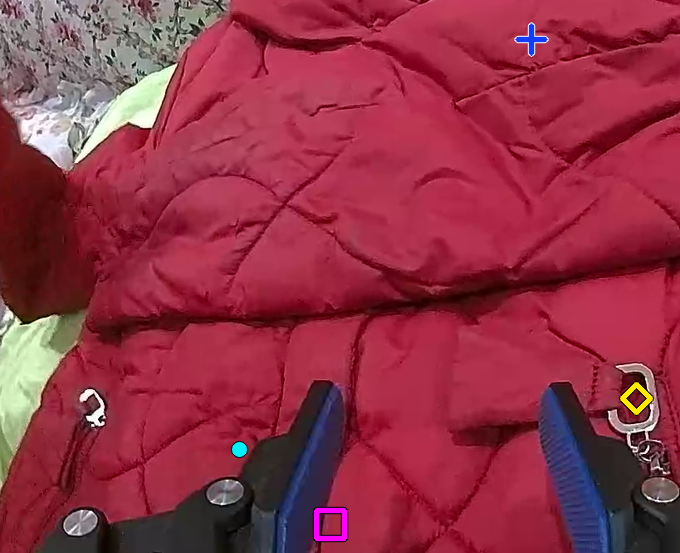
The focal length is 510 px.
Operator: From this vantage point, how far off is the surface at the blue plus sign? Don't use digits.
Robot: twenty centimetres
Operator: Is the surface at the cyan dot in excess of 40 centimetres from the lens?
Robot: no
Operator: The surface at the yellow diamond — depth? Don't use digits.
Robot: fourteen centimetres
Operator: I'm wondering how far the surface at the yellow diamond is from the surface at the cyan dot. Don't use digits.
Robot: sixteen centimetres
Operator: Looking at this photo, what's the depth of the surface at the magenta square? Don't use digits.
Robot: eighteen centimetres
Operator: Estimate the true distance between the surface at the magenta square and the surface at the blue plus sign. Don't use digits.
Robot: twenty-two centimetres
